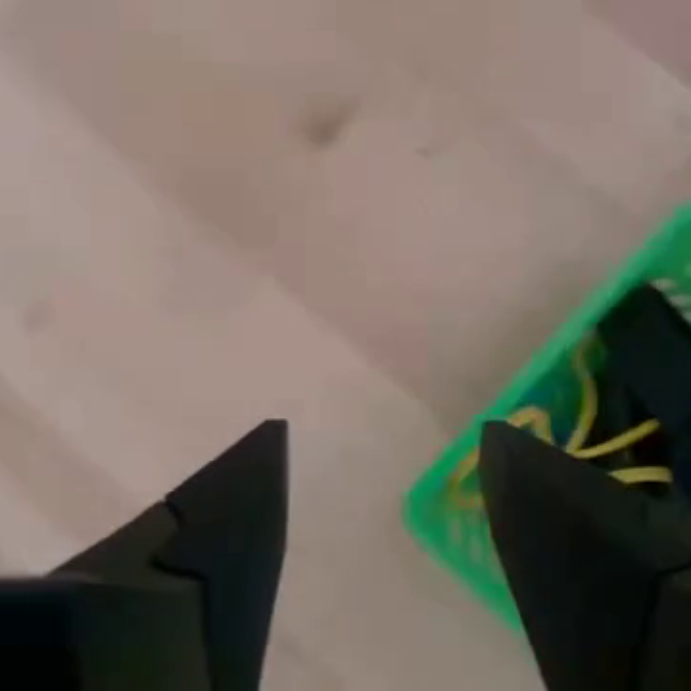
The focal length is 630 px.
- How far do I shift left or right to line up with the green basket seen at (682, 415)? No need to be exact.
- Right by 9 cm
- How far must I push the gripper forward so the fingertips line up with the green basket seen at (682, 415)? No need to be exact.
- 6 cm
